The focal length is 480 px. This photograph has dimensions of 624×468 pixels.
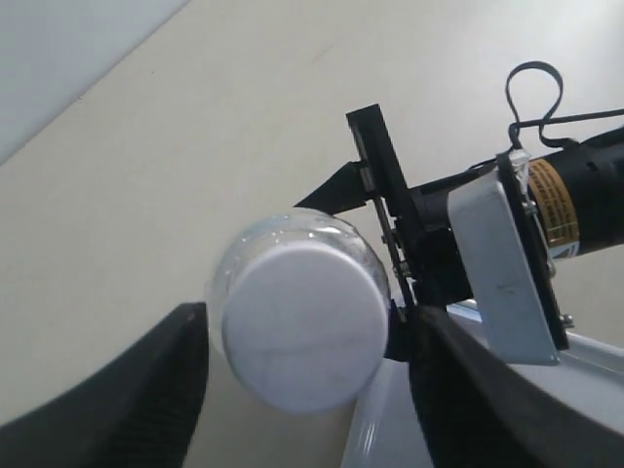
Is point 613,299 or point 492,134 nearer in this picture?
point 613,299

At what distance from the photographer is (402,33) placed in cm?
46.8

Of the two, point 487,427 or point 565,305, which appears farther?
point 565,305

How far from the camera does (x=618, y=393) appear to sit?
32.3 cm

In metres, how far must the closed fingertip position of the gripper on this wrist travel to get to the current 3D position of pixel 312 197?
0.143

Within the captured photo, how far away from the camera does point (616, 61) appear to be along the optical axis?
0.466 meters

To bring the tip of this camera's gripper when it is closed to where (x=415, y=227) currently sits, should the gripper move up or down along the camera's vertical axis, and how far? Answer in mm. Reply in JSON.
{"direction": "up", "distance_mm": 24}

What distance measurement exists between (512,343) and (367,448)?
0.160 m

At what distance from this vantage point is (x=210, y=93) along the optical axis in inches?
16.66

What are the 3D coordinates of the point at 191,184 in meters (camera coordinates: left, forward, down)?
(0.094, 0.381, -0.022)

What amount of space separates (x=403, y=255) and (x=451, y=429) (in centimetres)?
17.1

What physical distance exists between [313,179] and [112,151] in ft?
0.539

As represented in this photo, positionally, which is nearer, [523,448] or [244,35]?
[523,448]

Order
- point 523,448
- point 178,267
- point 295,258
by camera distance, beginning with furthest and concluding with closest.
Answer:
point 178,267 > point 295,258 > point 523,448

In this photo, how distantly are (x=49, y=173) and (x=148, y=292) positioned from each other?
13.2 cm

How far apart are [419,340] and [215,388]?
0.235 m

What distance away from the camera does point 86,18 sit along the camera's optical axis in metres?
0.377

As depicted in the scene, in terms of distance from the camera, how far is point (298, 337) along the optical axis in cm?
10.3

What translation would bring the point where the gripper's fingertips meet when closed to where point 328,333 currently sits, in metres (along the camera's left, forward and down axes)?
(-0.002, -0.017, -0.006)

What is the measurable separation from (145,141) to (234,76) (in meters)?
0.100

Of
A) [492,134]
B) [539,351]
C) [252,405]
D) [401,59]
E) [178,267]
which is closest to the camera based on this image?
[539,351]

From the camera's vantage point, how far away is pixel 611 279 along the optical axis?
0.362m

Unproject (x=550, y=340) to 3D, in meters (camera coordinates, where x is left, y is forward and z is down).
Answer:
(-0.086, 0.174, 0.046)

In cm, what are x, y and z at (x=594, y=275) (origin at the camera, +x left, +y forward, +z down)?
(-21.3, 36.2, 4.7)

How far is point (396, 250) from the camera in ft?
0.843

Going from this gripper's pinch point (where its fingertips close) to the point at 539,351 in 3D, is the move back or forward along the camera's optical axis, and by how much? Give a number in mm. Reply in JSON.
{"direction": "forward", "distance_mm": 57}

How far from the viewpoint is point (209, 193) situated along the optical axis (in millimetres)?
378
